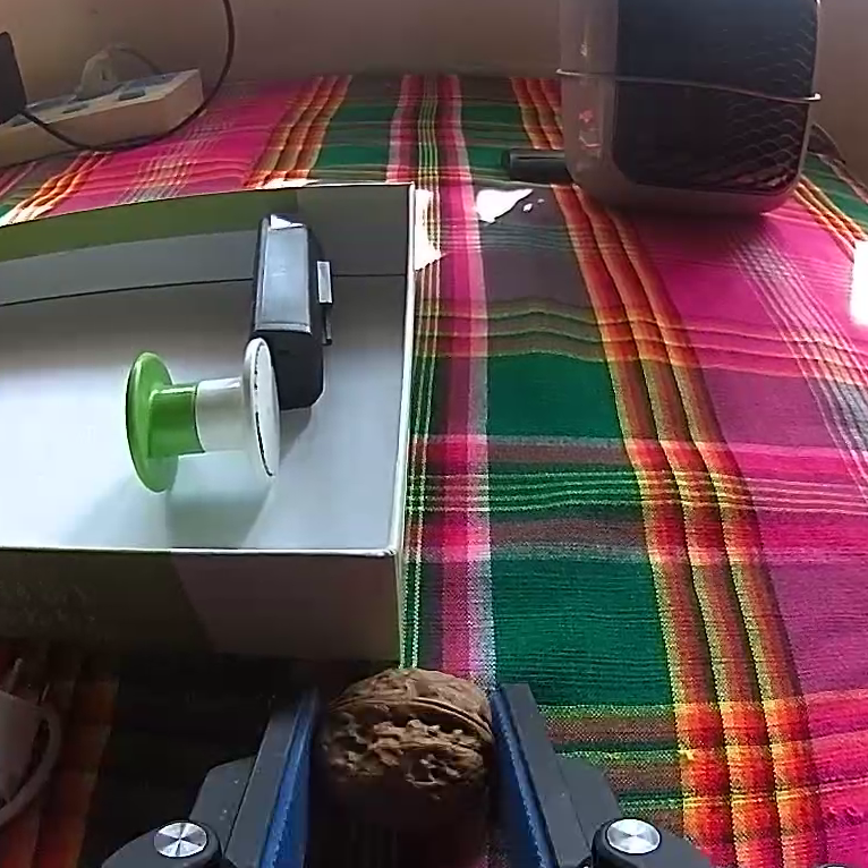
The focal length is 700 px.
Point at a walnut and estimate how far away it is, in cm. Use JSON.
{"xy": [403, 740], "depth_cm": 10.4}
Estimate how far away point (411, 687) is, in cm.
11.3
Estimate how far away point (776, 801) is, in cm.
11.4
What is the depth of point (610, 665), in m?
0.136
